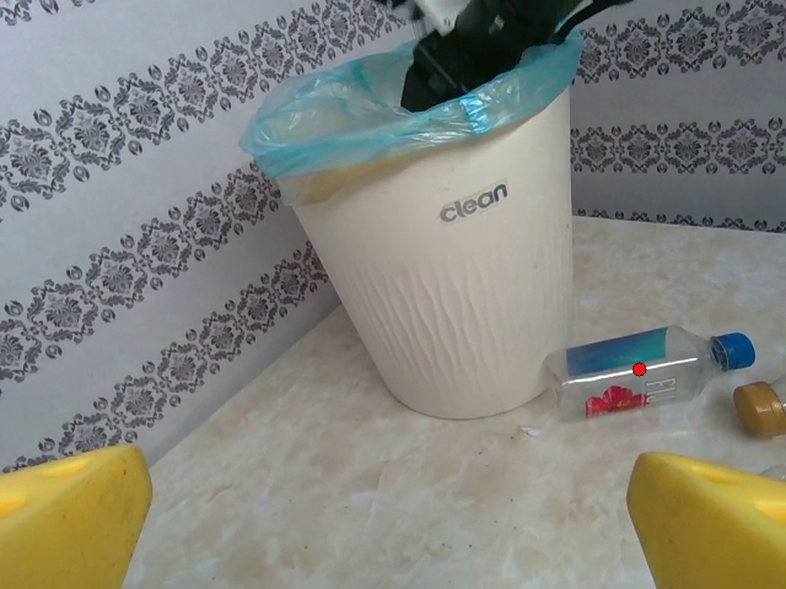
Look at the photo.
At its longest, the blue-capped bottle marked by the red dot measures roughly 6.4 in.
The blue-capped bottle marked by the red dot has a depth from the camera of 15.5 in.
